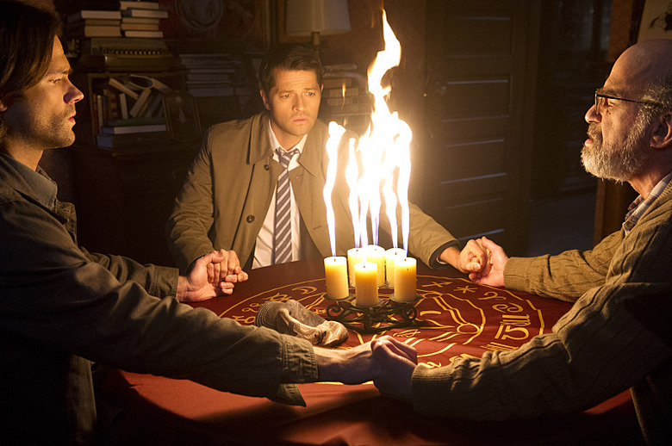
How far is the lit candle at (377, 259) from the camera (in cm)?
168.3
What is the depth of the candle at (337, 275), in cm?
160.6
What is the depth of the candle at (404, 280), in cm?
157.3
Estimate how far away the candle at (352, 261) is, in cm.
168.6
